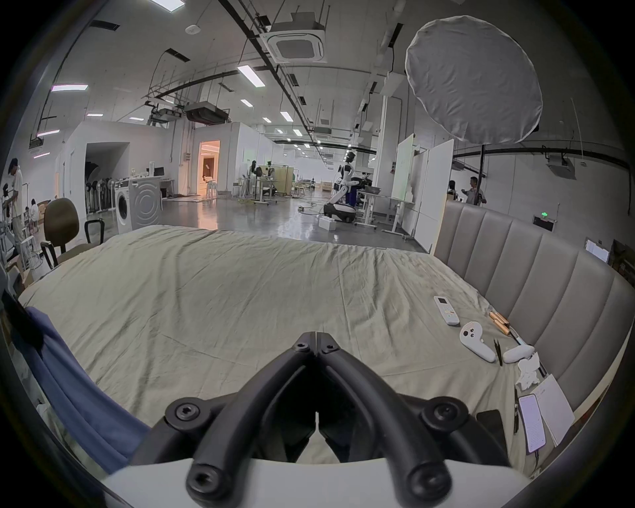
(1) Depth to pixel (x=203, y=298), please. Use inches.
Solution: 17.1 inches
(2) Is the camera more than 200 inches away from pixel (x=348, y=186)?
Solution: No
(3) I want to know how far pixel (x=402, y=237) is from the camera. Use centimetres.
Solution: 352.7 centimetres
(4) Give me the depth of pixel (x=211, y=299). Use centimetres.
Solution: 44.1 centimetres
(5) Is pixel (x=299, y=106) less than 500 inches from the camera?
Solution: Yes
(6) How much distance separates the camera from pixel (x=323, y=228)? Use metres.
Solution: 3.377 metres
